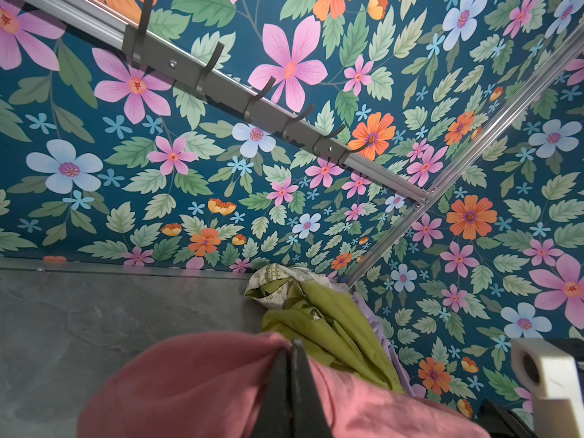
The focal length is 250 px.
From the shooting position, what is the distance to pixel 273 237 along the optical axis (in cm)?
65.6

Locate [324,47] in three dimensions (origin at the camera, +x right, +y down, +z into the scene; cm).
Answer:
(5.2, -25.6, 39.3)

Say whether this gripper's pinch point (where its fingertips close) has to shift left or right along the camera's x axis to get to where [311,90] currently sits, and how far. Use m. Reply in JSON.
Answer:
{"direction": "right", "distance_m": 0.034}

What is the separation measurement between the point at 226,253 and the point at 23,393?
1.251 ft

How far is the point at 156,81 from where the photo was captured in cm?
34.9

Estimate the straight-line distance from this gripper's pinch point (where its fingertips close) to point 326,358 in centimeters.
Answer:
49.0

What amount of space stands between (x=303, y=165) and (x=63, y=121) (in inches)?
15.62

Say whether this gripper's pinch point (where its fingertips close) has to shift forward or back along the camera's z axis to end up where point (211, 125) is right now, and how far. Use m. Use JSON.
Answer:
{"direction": "forward", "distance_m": 0.324}

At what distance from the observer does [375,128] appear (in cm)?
53.8

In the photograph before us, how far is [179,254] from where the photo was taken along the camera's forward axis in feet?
1.866

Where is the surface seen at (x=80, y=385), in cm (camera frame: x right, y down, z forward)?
(-30.3, 22.4, 34.7)

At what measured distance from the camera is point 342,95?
46.0 cm

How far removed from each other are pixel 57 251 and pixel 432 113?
0.822 meters

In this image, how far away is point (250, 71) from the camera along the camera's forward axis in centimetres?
38.1

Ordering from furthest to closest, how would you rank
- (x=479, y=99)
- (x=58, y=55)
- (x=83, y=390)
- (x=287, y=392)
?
(x=479, y=99) → (x=83, y=390) → (x=58, y=55) → (x=287, y=392)

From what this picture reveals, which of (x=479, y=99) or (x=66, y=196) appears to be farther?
(x=479, y=99)

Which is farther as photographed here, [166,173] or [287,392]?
[166,173]

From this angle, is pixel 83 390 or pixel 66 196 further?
pixel 66 196

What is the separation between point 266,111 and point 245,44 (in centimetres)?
8.8

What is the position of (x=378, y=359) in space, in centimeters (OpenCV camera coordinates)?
(19.9, 30.3, 55.6)

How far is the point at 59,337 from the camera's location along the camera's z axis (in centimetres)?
37.2

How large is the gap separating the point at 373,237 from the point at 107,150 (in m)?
0.756

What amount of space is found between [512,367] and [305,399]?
0.234m

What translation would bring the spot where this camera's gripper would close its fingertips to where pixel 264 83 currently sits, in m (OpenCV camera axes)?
(-0.045, -0.257, 0.305)

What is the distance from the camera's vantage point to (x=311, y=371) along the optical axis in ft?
0.252

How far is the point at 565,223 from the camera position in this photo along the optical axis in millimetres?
548

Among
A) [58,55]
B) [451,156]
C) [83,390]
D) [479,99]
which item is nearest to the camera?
[58,55]
